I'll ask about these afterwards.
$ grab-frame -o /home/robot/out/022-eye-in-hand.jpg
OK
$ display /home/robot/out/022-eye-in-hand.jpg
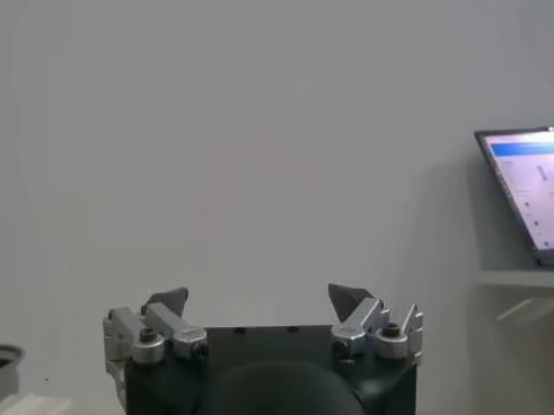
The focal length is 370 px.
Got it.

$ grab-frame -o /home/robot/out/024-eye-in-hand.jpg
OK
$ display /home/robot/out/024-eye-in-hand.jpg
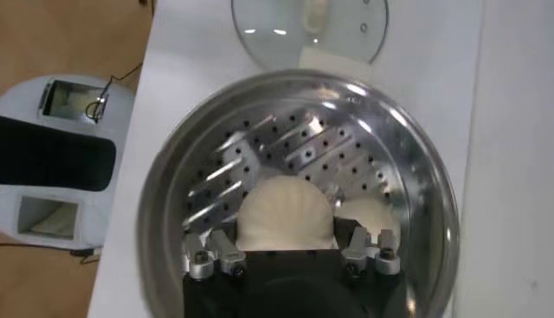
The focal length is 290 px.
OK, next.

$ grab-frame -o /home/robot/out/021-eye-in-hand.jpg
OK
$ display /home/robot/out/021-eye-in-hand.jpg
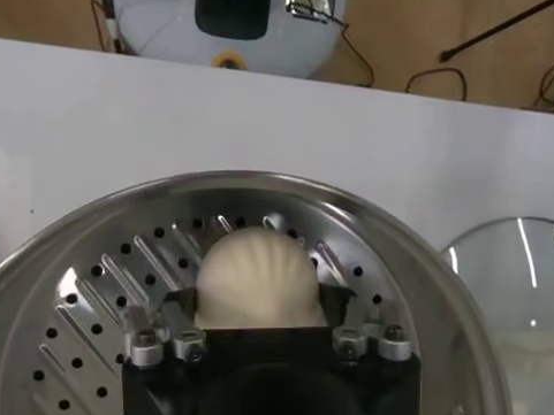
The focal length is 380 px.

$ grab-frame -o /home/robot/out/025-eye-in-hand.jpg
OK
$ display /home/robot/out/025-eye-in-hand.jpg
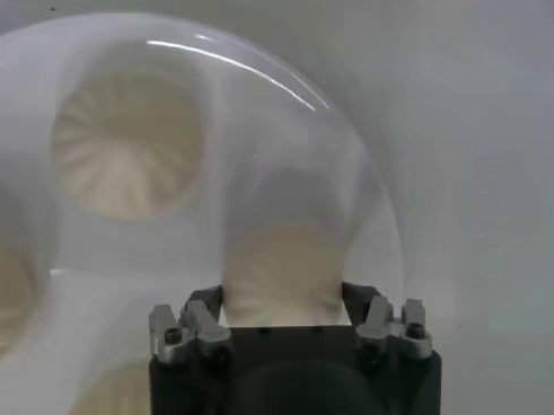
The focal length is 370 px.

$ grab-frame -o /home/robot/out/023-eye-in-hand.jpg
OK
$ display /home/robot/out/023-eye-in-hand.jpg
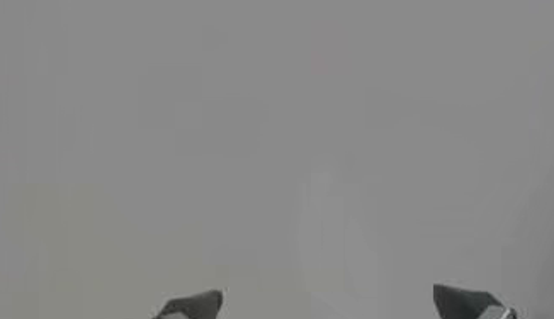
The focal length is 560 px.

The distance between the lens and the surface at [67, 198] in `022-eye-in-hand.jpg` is 577 millimetres.
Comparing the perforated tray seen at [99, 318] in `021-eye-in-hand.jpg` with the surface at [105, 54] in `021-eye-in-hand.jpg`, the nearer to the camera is the perforated tray seen at [99, 318] in `021-eye-in-hand.jpg`.
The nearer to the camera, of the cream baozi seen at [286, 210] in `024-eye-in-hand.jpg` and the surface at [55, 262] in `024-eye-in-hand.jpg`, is the cream baozi seen at [286, 210] in `024-eye-in-hand.jpg`.
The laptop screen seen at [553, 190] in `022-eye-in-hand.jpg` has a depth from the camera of 660 millimetres.
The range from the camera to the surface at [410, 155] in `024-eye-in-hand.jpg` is 297 millimetres.
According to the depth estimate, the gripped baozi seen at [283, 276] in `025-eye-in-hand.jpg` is 229 millimetres from the camera.
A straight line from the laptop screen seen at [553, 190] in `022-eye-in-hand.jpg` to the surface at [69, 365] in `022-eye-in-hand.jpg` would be 843 millimetres long.
